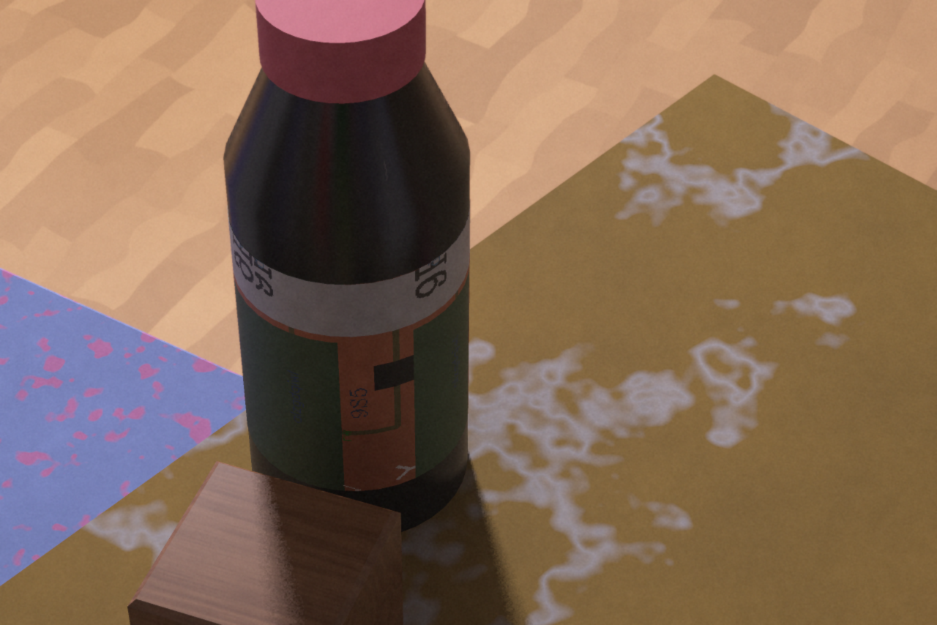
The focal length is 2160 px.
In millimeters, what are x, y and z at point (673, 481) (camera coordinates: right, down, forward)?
(43, 36, 456)

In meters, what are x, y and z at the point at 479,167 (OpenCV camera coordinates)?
(0.010, -0.133, 1.987)

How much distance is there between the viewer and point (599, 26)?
2.149 meters

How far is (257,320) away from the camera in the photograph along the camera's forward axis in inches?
16.22

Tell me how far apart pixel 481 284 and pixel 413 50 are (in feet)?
0.425

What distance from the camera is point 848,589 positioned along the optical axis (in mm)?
435

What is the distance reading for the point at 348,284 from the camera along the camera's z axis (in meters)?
0.395

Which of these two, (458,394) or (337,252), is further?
(458,394)

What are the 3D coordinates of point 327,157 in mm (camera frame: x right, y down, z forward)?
(-25, -27, 382)

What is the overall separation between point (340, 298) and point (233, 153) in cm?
3.3

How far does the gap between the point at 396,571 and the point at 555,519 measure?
0.051 metres

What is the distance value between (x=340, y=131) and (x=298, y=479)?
8.7cm

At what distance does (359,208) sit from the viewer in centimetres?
38.5

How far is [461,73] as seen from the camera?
82.36 inches

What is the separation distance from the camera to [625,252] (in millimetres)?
509

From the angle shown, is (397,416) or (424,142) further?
(397,416)

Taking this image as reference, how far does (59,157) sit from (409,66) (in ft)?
5.446

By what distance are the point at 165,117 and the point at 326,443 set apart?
1.648 m

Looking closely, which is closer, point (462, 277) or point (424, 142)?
point (424, 142)

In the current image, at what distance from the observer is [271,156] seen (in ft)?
1.268

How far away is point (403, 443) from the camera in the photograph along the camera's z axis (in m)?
0.428
